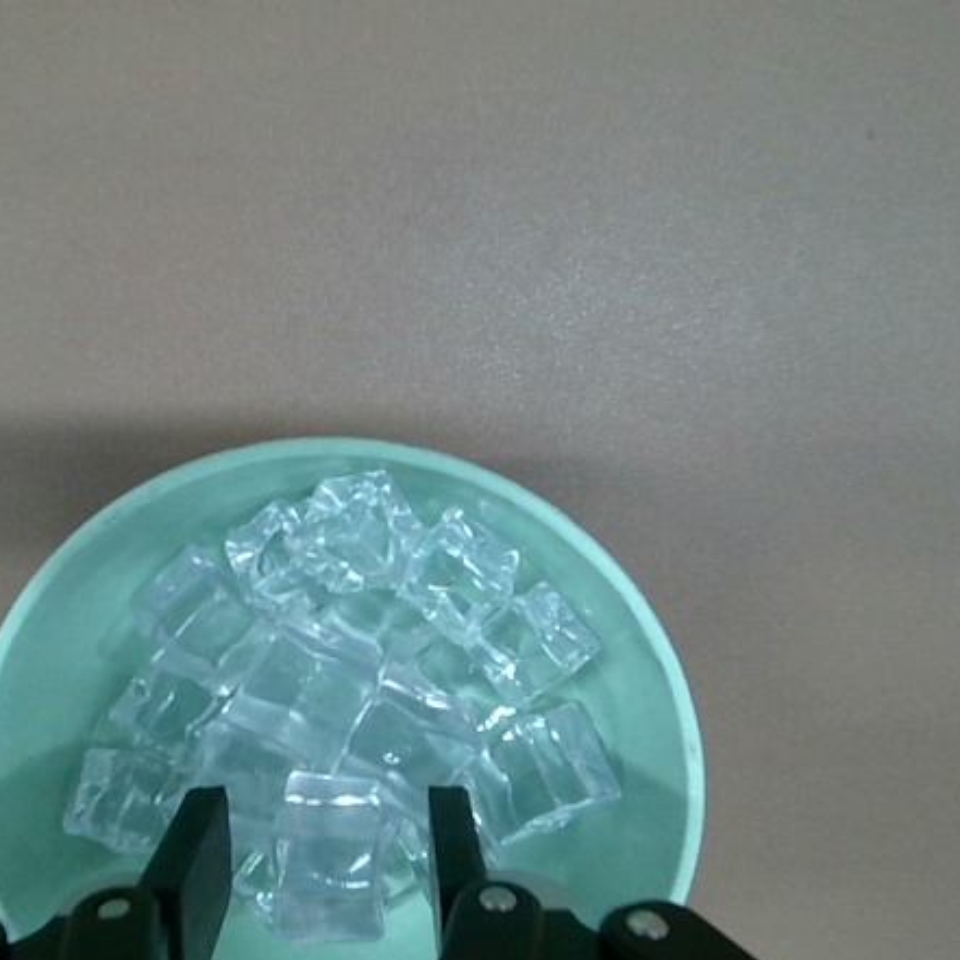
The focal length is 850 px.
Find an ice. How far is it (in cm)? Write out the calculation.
Position in the image: (336, 821)
Endpoints: (333, 776), (333, 941)
Span in pixels = 941 - 776 = 165 px
Physical span: about 3.1 cm
Distance from the camera = focal length * physical span / span in pixels = 850 * 3.1 / 165 = 16.0 cm
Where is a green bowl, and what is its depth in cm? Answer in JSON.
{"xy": [59, 662], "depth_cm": 16.5}
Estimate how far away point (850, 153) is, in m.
0.183
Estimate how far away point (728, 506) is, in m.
0.195
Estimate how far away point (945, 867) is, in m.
0.205
